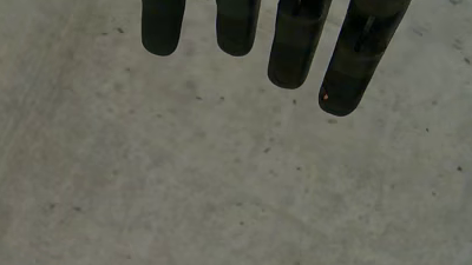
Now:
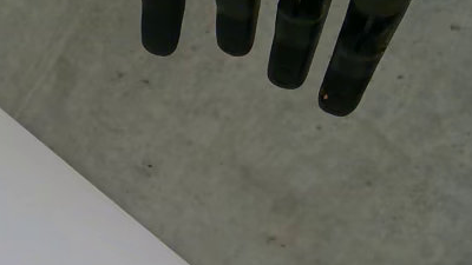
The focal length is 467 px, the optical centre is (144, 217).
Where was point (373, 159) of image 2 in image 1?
[295, 242]
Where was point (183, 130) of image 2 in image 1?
[120, 246]
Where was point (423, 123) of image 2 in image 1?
[329, 203]
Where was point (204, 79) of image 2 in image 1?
[130, 197]
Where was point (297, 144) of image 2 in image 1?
[226, 240]
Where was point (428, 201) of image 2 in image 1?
out of view
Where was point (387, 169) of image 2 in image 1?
[310, 248]
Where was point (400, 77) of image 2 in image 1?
[299, 168]
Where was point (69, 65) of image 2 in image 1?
[2, 205]
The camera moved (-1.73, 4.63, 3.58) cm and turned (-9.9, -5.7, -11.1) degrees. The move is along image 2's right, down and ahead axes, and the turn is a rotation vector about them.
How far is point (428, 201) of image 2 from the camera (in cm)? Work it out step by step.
Match in image 1: out of view, so can't triangulate
Depth ≈ 59.5 cm
